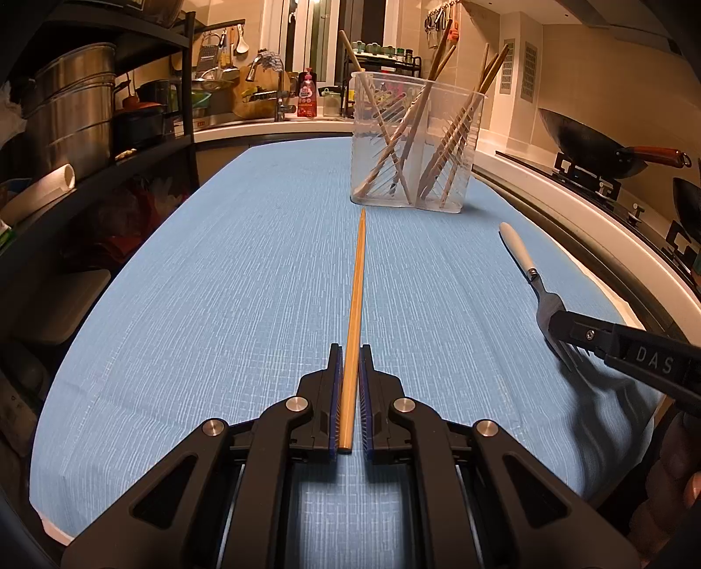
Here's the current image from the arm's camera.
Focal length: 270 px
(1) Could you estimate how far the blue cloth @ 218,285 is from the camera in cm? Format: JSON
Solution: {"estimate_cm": 17.2}
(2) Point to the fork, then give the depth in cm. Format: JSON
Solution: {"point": [518, 251], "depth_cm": 22.2}
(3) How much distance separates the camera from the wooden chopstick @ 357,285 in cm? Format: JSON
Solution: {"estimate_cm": 18.2}
